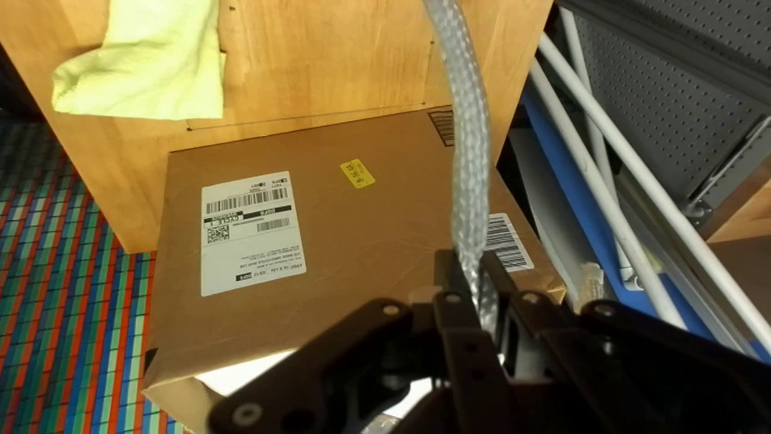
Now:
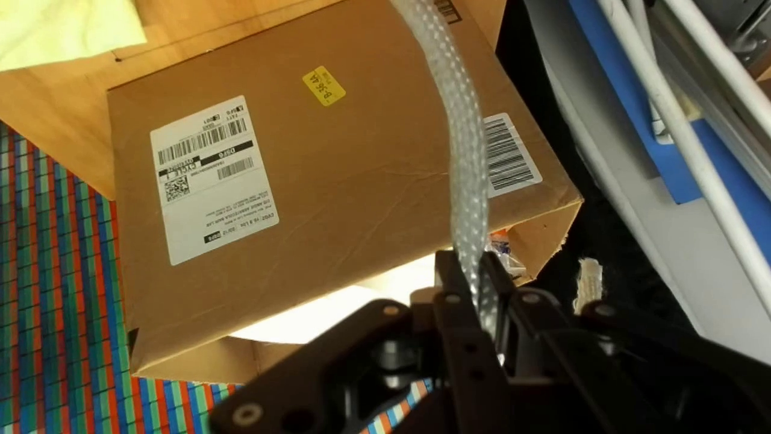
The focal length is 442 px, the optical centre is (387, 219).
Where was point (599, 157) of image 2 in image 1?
[574, 291]
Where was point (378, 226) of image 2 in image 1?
[393, 286]
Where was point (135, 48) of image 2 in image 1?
[209, 122]
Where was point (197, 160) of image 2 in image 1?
[240, 214]
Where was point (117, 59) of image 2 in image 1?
[188, 128]
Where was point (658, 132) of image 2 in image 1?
[625, 279]
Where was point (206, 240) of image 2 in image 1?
[237, 278]
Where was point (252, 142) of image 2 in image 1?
[290, 206]
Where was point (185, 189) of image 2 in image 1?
[226, 235]
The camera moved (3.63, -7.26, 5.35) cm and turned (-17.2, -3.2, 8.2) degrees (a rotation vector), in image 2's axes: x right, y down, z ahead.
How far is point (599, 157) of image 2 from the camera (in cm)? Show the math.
Same point in image 1: (574, 291)
Lens distortion: small
Corrected for the turn = (574, 291) rotated by (17.2, 3.2, -8.2) degrees = (604, 128)
Disparity in y = 128 - 157 = -29 px
Pixels from centre = 128 - 219 = -91 px
Depth = (focal length × move down - pixels from centre × move ahead) / disparity = (442 × (-7.26) - (-91) × 5.35) / (-29) = (-3208.92 - (-486.85)) / (-29) = -2722.07 / (-29) = 93.9 cm
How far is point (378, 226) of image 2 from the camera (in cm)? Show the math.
Same point in image 1: (393, 286)
Lens distortion: small
Corrected for the turn = (393, 286) rotated by (17.2, 3.2, -8.2) degrees = (418, 149)
Disparity in y = 149 - 226 = -77 px
Pixels from centre = 149 - 219 = -70 px
Depth = (focal length × move down - pixels from centre × move ahead) / disparity = (442 × (-7.26) - (-70) × 5.35) / (-77) = (-3208.92 - (-374.5)) / (-77) = -2834.42 / (-77) = 36.8 cm
